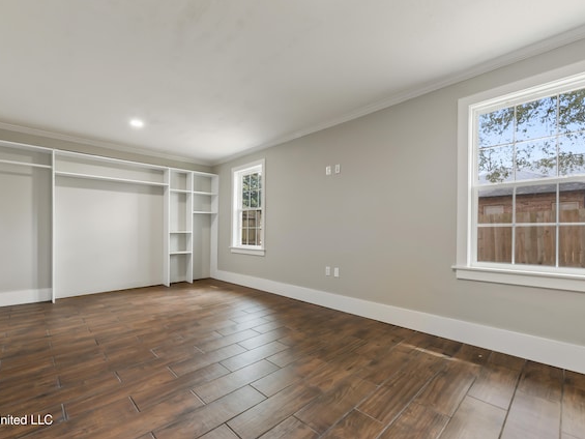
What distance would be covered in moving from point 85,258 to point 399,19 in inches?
207

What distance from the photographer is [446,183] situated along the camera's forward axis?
8.93 feet

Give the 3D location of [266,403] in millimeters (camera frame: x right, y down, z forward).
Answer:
(-159, 1130, 1694)

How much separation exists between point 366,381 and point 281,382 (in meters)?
0.60

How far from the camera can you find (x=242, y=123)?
382 cm

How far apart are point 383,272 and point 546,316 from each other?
1.40m

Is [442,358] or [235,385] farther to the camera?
[442,358]

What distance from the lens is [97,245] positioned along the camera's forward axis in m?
4.60

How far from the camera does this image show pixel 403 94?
2.98 m

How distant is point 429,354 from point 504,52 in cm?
263

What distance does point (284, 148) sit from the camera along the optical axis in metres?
4.45

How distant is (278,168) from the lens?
4546 mm

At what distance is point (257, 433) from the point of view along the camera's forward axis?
1.45 metres

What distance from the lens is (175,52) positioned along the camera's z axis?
229 cm

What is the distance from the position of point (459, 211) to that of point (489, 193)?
302 mm

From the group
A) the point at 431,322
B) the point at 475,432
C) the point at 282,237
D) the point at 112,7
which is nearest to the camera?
the point at 475,432

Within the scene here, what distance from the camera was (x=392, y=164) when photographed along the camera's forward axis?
3131mm

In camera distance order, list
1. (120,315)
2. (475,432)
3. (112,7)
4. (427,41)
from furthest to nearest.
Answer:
(120,315) → (427,41) → (112,7) → (475,432)

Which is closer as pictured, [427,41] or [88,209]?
[427,41]

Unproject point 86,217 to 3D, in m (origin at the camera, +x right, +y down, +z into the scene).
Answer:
(-3.37, -0.03, 4.50)

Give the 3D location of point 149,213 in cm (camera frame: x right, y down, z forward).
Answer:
(-269, -11, 518)

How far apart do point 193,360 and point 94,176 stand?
149 inches

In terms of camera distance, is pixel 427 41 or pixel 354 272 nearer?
pixel 427 41
